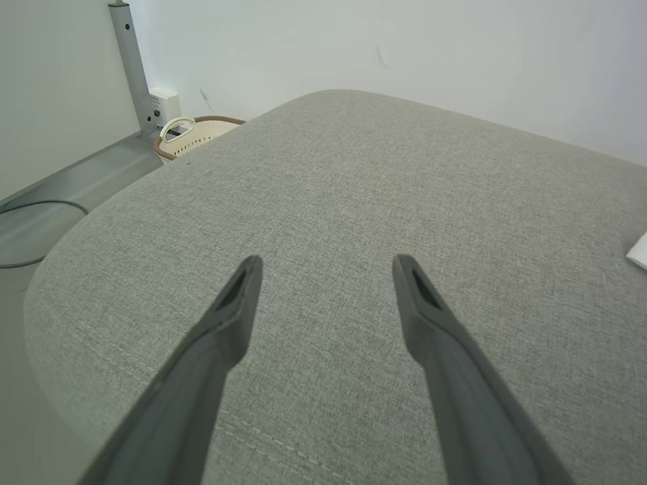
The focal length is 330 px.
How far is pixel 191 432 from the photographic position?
2.41 inches

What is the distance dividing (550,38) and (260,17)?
19.46 inches

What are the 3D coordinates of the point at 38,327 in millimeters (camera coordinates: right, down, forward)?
(-180, 54, 201)

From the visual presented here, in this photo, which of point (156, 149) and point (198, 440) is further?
point (156, 149)

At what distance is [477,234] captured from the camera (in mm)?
222

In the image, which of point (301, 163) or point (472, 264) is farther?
point (301, 163)

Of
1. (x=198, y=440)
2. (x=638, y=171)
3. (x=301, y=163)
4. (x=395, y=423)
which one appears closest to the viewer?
(x=198, y=440)

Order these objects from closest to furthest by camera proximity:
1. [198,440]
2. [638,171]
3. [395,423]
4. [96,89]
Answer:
[198,440], [395,423], [638,171], [96,89]

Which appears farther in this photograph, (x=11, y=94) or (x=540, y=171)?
(x=11, y=94)

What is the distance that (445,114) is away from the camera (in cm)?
39.1

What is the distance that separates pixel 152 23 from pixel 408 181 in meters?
0.779

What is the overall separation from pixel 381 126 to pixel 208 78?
569 mm

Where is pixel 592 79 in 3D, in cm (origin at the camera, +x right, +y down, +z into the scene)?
(39.0, -23.7, 45.5)

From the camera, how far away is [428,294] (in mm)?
85

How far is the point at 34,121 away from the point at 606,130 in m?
0.964

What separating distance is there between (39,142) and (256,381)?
27.80 inches

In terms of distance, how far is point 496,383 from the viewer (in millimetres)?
63

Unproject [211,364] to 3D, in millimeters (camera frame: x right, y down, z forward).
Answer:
(-24, 26, 70)

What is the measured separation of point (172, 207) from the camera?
238 millimetres

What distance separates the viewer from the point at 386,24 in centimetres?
53.2

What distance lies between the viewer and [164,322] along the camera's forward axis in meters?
0.182

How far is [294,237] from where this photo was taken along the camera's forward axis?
0.216 m

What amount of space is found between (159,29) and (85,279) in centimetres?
75.0
